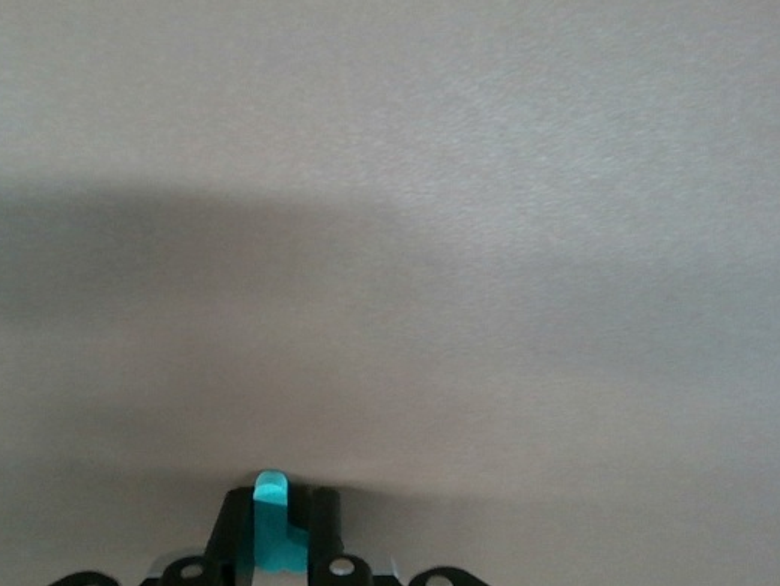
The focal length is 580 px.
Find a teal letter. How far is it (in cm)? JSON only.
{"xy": [273, 529], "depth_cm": 15.0}
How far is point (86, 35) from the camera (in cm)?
13.5
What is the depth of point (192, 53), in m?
0.136
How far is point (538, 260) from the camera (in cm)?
14.9
